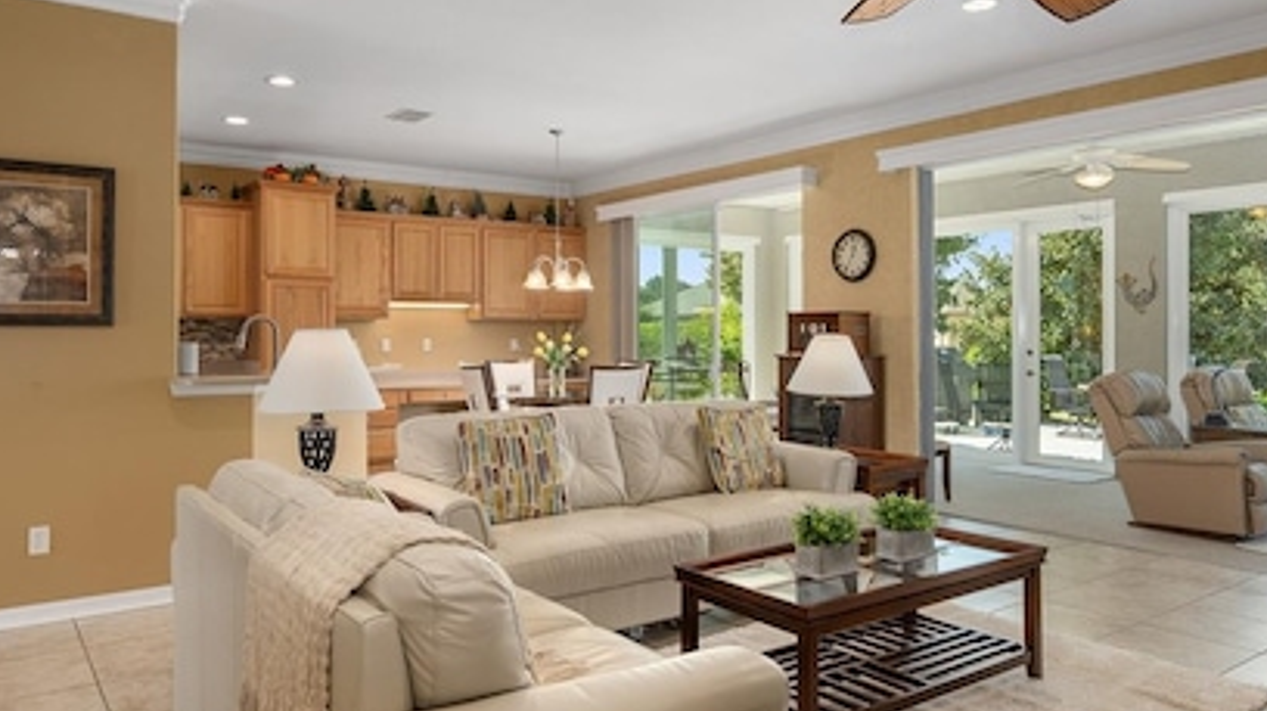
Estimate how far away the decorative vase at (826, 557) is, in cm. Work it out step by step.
Opposite edges: (793, 562), (859, 557)
Actual span: about 22.1 cm
Apparent span = sqrt((859 - 793)^2 + (562 - 557)^2) = 66 px
Focal length: about 970 px
Depth = focal length * actual span / apparent span = 970 * 22.1 / 66 = 324.8 cm
